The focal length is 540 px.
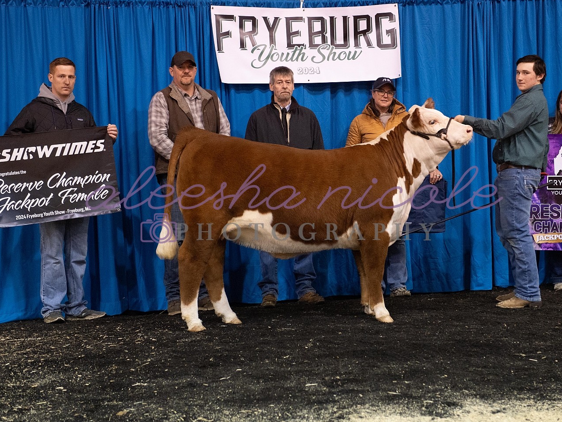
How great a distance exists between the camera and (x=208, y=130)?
473cm

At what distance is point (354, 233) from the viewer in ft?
13.0

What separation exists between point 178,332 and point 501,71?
13.8 ft

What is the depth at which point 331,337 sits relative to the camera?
3565 mm

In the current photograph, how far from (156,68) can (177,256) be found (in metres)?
2.10

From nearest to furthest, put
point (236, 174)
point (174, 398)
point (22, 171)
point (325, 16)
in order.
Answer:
point (174, 398)
point (236, 174)
point (22, 171)
point (325, 16)

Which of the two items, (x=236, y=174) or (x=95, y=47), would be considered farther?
(x=95, y=47)

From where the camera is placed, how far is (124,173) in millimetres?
5272

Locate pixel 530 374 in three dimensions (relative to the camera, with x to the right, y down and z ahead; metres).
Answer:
(1.27, 0.83, 2.73)

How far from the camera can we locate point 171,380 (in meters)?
2.79

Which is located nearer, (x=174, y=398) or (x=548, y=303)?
(x=174, y=398)

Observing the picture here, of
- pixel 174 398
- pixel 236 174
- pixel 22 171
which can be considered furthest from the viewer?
pixel 22 171

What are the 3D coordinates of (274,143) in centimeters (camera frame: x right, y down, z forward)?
(-5, -55, 443)

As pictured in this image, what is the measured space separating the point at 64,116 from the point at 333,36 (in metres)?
2.65

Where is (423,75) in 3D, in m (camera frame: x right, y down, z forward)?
(1.46, -1.39, 5.54)

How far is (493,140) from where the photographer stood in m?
5.72

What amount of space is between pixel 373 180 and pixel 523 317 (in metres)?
1.54

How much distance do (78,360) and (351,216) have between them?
203cm

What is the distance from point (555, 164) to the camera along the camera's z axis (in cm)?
527

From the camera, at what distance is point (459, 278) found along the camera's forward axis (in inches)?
222

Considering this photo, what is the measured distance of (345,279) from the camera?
5605mm

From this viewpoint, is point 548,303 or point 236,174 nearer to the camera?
point 236,174

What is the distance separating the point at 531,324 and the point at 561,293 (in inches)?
60.1
